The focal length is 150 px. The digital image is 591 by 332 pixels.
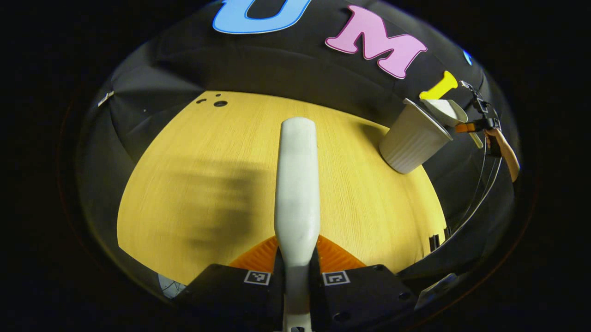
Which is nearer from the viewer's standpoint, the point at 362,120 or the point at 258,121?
the point at 258,121

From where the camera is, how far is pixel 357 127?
0.53 meters

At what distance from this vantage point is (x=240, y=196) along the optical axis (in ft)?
0.86

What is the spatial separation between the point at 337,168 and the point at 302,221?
28.9 cm

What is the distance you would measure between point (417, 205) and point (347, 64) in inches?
23.62

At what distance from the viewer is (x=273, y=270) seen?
7.8 cm

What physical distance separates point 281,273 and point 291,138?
12.6 cm

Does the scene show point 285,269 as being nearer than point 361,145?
Yes

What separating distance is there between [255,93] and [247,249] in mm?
620

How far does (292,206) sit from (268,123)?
1.232ft

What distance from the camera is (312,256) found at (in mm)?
98

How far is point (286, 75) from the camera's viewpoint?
17.57 inches

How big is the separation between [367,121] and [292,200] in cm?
67.4

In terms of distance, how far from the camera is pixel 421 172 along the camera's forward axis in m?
0.48

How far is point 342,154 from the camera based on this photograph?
40.6 cm

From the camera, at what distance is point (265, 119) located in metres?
0.43

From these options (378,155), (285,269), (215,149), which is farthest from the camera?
(378,155)

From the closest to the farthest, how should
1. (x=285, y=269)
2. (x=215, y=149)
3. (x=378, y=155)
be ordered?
(x=285, y=269) → (x=215, y=149) → (x=378, y=155)

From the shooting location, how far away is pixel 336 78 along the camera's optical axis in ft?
1.44

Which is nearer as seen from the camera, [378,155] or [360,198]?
[360,198]

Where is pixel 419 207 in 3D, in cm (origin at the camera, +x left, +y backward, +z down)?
(-40.8, -34.3, 14.2)

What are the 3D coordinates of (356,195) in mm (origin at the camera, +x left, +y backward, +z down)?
(-145, -322, 70)

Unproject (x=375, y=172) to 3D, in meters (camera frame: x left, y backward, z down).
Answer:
(-0.238, -0.391, 0.012)
